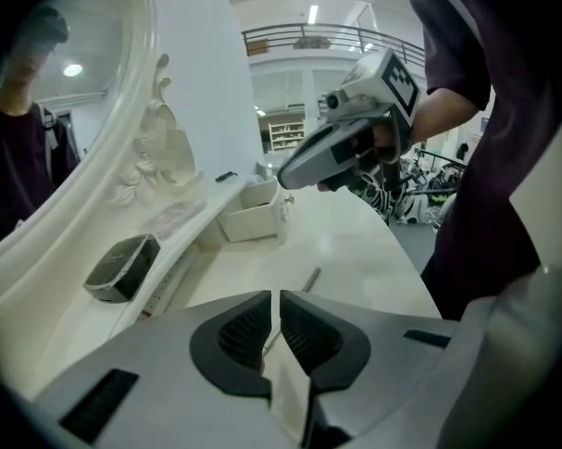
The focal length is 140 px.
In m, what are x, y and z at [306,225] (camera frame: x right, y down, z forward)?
(0.052, 0.002, 0.280)

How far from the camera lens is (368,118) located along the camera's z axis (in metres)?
0.10

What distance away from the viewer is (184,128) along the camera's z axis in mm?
293

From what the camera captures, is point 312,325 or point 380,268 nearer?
point 312,325

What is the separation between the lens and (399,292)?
0.14 metres

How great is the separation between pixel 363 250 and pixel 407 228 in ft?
5.85

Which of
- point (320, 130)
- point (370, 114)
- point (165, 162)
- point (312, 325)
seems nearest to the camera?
point (312, 325)

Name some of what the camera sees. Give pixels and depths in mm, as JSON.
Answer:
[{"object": "pencil", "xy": [312, 279], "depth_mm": 178}]

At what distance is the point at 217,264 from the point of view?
0.717 feet

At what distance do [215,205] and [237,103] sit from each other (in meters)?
0.95

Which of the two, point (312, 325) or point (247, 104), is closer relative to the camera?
point (312, 325)

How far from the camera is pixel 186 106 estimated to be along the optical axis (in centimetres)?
28.1

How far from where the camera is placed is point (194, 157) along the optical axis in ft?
1.15

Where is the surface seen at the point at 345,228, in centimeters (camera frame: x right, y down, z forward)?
(12.4, 0.7, 25.6)

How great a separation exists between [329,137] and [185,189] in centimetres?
29.7

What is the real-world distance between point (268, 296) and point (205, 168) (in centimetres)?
45.2

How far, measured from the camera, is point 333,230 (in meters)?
0.26

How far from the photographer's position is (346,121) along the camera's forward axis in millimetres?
126
